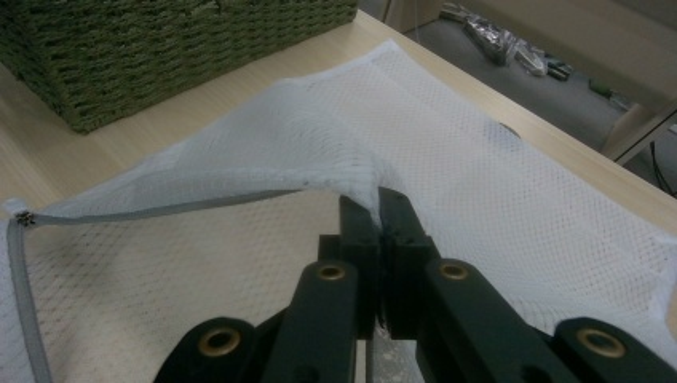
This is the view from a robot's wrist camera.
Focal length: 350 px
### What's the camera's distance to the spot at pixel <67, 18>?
About 0.227 meters.

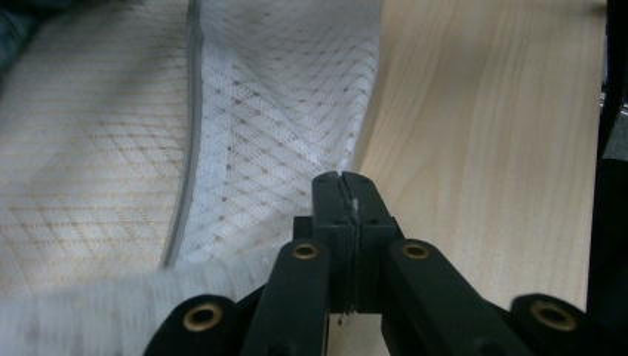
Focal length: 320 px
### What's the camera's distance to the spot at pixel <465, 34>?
About 0.147 meters.

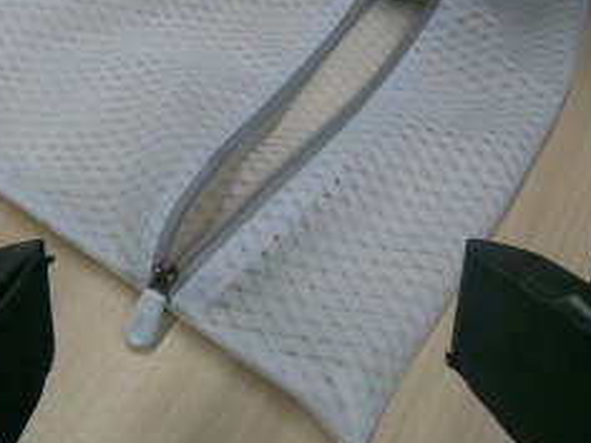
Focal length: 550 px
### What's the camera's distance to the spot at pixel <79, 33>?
About 0.236 meters.

